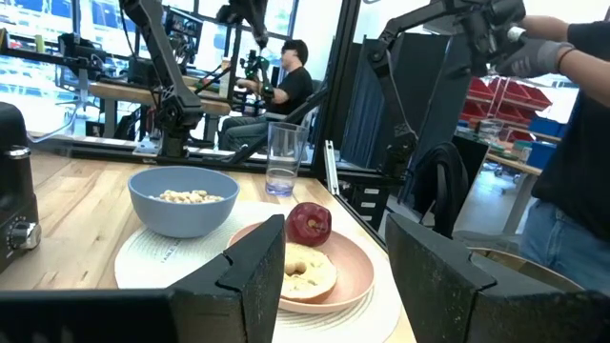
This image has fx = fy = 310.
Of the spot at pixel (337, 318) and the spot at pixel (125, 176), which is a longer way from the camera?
the spot at pixel (125, 176)

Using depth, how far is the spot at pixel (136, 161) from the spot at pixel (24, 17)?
141.8 inches

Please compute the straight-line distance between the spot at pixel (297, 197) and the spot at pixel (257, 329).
23.9 inches

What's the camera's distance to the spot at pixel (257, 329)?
2.8 inches

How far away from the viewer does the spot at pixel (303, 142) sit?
25.7 inches

